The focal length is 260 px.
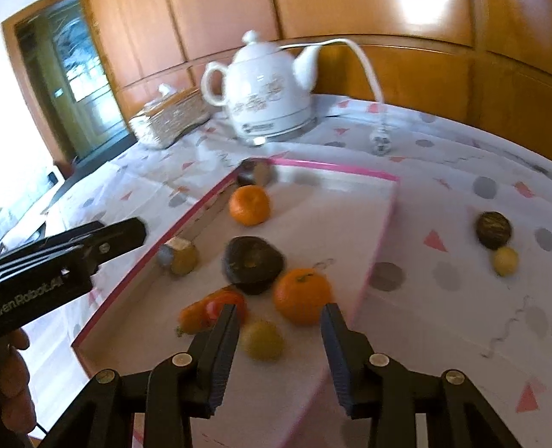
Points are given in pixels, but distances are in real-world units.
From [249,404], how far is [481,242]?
24.5 centimetres

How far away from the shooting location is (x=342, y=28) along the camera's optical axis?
0.367 m

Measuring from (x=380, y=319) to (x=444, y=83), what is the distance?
38.9 centimetres

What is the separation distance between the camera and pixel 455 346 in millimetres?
139

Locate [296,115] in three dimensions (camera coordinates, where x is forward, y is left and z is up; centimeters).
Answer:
(40.9, -3.3, 18.0)

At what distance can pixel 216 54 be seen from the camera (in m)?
0.592

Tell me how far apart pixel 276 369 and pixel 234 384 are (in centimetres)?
3.1

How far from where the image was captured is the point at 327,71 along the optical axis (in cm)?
44.8

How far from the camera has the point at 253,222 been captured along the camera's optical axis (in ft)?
0.848

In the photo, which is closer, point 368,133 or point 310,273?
point 310,273

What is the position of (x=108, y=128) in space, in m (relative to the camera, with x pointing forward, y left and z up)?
(3.267, 2.571, 1.508)

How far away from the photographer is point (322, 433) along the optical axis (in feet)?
0.390

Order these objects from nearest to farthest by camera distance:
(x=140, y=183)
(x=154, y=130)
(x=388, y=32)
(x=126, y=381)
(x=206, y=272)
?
(x=126, y=381), (x=206, y=272), (x=388, y=32), (x=140, y=183), (x=154, y=130)

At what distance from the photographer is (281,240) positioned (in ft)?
0.805

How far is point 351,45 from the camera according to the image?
1.065ft

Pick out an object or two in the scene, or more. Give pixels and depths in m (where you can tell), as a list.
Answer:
- pink-rimmed tray (375, 240)
- small yellow-green fruit (262, 340): 0.154 m
- dark round fruit (494, 231): 0.184 m

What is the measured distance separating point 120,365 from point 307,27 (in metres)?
0.586

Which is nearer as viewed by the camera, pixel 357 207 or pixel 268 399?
pixel 268 399
